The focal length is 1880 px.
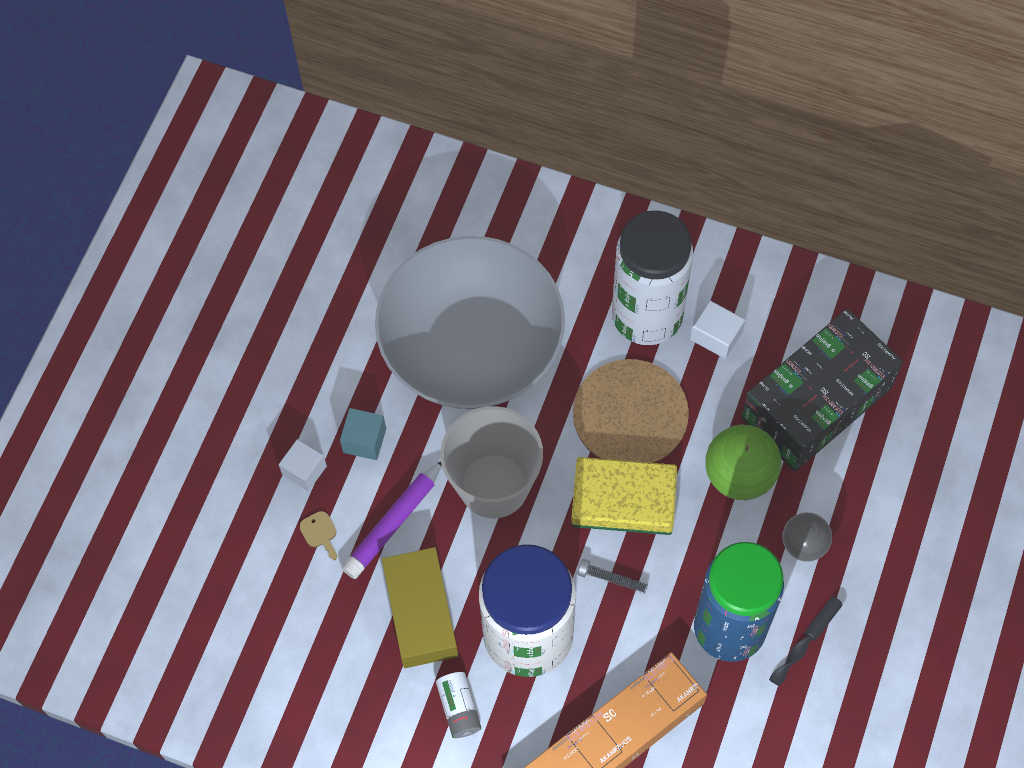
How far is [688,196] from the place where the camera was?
2189mm

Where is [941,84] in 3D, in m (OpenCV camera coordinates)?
(0.417, -0.291, 1.819)

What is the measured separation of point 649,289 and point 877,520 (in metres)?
0.29

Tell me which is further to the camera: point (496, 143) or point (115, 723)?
point (496, 143)

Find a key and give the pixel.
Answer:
(319,532)

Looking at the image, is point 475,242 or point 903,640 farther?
point 475,242

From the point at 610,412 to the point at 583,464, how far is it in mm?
68

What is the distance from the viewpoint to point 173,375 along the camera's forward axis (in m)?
1.73

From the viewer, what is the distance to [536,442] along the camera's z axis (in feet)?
5.30

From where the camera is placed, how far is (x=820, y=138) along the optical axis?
198.0 centimetres

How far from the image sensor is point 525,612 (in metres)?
1.49

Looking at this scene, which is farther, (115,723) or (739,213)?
(739,213)

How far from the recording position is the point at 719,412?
1704mm

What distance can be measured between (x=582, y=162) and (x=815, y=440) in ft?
2.21

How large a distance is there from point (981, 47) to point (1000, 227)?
31.3 centimetres

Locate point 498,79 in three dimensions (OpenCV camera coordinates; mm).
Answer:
(-15, -342, 2107)

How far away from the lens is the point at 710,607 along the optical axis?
151.0cm

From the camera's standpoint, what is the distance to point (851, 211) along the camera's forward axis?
82.25 inches

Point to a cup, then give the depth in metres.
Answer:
(492, 459), 1.685 metres
